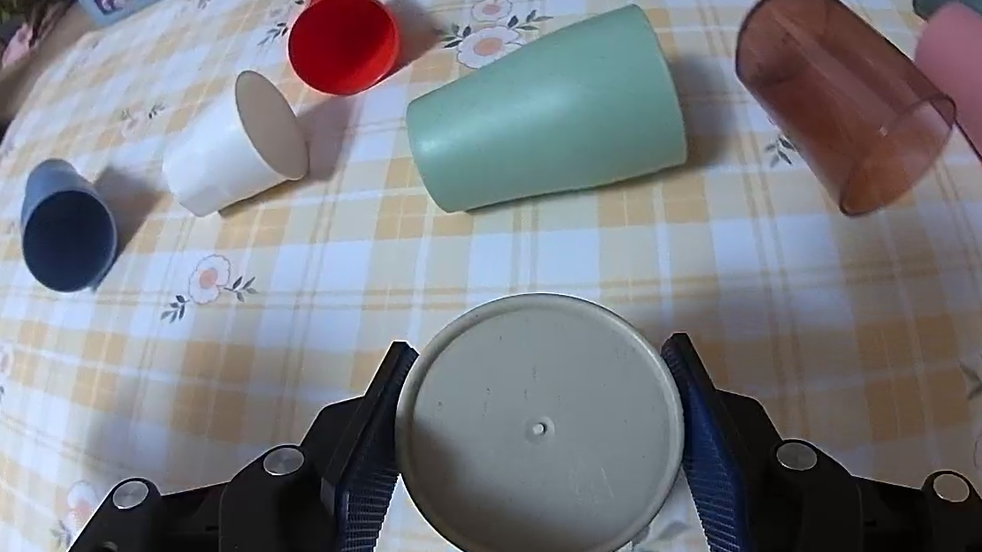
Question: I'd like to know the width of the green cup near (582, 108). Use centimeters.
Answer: 6.0 centimeters

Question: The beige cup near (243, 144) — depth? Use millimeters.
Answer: 235 millimeters

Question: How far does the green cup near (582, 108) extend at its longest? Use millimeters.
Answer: 103 millimeters

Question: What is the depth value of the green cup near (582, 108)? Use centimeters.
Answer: 19.9 centimeters

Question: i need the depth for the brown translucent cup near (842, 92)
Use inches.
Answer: 7.3 inches

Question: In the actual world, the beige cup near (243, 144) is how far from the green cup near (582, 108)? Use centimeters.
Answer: 16.2 centimeters

